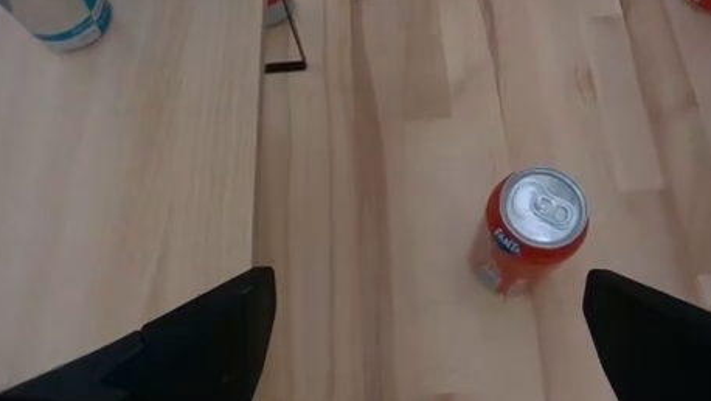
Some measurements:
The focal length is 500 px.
Q1. the red can near (533, 230) further from lens than the spot at pixel (503, 316)
A1. no

Q2. The spot at pixel (114, 170) — depth (cm)? Roughly is fine.
A2. 32

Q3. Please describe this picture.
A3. A red Fanta can with a silver top stands on a light wooden surface between two black gripper fingers, with a raised wooden board on the left and a few objects cut off at the top edge.

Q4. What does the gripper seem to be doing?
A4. It seems to be moving in to pick up a drink can.

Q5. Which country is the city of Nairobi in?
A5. Kenya

Q6. What distance is the spot at pixel (683, 41) from the camera at (cm)? Roughly is fine.
A6. 48

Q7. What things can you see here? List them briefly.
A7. Drink can, wooden surfaces, black gripper fingers, partly visible containers

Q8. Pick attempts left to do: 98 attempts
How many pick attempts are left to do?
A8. There are 98 attempts left to do.

Q9. how far away is the spot at pixel (89, 275) from the camera in this shot
Use cm. Roughly is fine.
A9. 29

